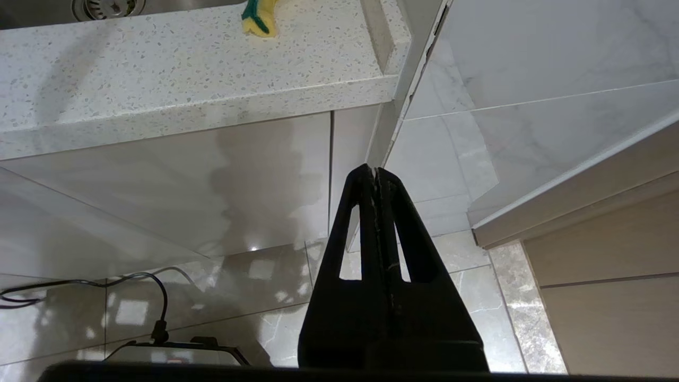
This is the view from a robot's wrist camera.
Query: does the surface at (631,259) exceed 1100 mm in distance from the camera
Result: no
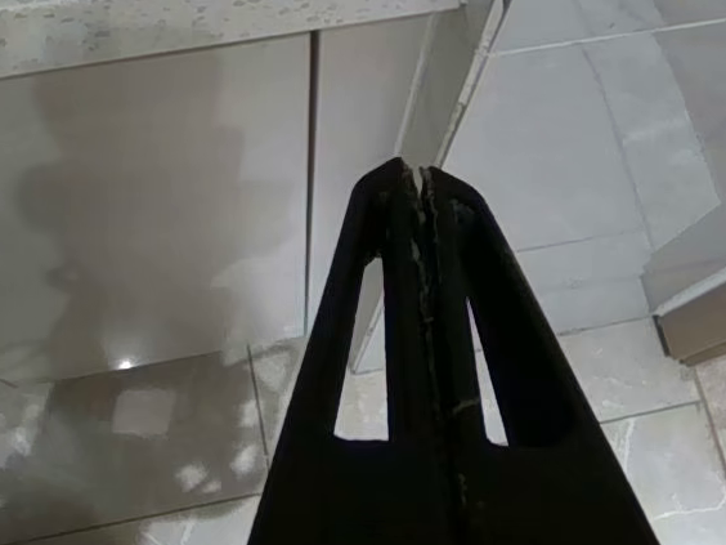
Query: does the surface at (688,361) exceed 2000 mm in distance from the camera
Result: no
